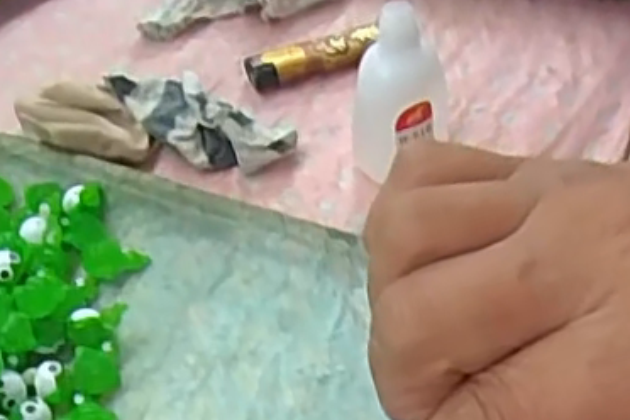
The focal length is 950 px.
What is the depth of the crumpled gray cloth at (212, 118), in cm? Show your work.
Edge pixels: (107, 76), (273, 163)
Real span ~ 8.6 cm
Span in the image = sqrt((273 - 107)**2 + (163 - 76)**2) = 187 px
Depth = focal length * real span / span in the image = 950 * 8.6 / 187 = 43.7 cm
